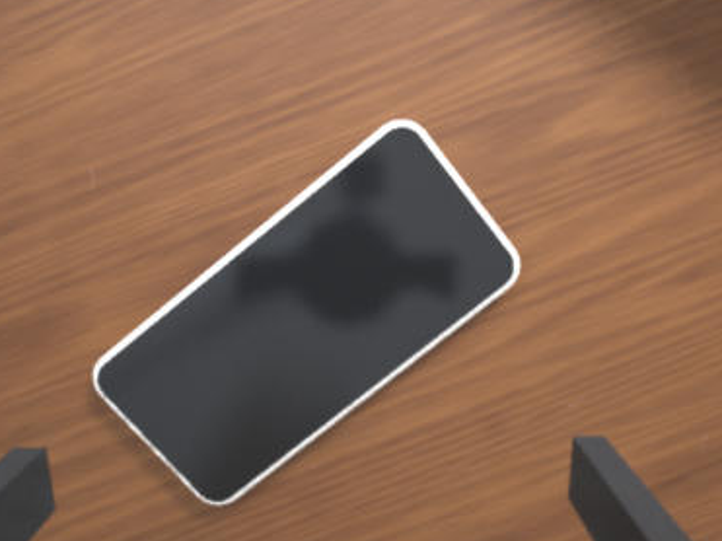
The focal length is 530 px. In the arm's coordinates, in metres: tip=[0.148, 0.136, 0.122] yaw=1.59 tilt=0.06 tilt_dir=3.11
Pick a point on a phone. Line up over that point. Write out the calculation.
Phone: pixel (308, 316)
Going straight down, the gripper lands at: (336, 338)
Gap right in the picture ~ -0.009 m
Gap up in the picture ~ 0.008 m
Picture right, in the arm's axes = (cos(yaw), sin(yaw)) = (cos(1.59), sin(1.59)) = (-0.019, 1.000)
Picture up, in the arm's axes = (-sin(yaw), cos(yaw)) = (-1.000, -0.019)
Move = gap right * picture right + gap up * picture up = -0.009 * (-0.019, 1.000) + 0.008 * (-1.000, -0.019) = (-0.008, -0.009) m
Target = tip + move = (0.148, 0.136) + (-0.008, -0.009) = (0.140, 0.127) m
Distance to move = sqrt((-0.008)**2 + (-0.009)**2) = 0.012 m
Lined up to begin with (within 0.02 m)? 0.012 < 0.02, so yes
